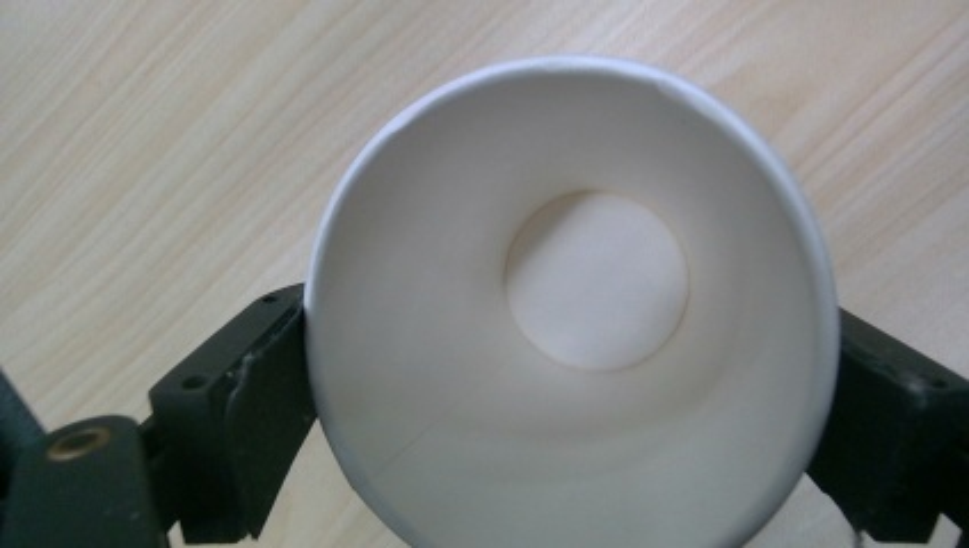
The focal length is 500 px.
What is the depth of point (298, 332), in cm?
7.9
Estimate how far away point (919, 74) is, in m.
0.144
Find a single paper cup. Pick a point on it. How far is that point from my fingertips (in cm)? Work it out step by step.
Where the fingertips would meet: at (527, 307), depth: about 11.4 cm
Single paper cup: at (572, 309), depth: about 13.9 cm
Forward = object depth - fingertip depth = 13.9 - 11.4 = 2.5 cm
Right of the fingertips: about 1.5 cm
Down from the fingertips: about 0.2 cm
Distance = sqrt(forward^2 + right^2 + down^2) = sqrt(2.5^2 + 1.5^2 + 0.2^2) = 2.9 cm
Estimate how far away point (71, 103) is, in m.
0.191
